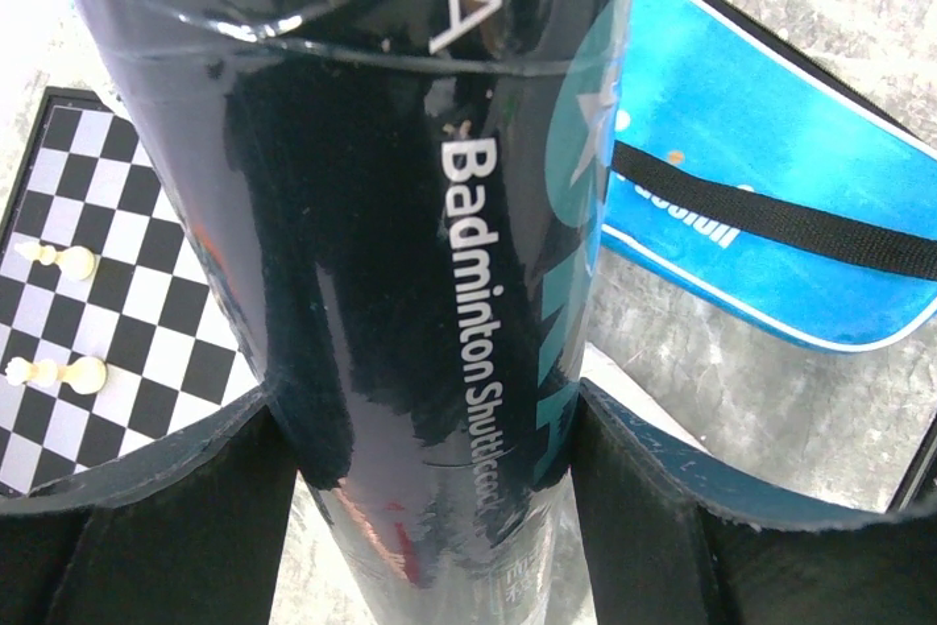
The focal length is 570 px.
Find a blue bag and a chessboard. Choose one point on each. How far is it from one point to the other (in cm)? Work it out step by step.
Blue bag: at (787, 205), depth ≈ 26.9 cm
Chessboard: at (136, 317), depth ≈ 39.1 cm
Difference across the image ≈ 38.4 cm
Depth difference = 39.1 − 26.9 = 12.2 cm
Straight-line distance = √(difference across the image² + depth difference²) = √(38.4² + 12.2²) = 40.3 cm
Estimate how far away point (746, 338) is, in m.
0.283
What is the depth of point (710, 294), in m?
0.279
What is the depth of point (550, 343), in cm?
9.5
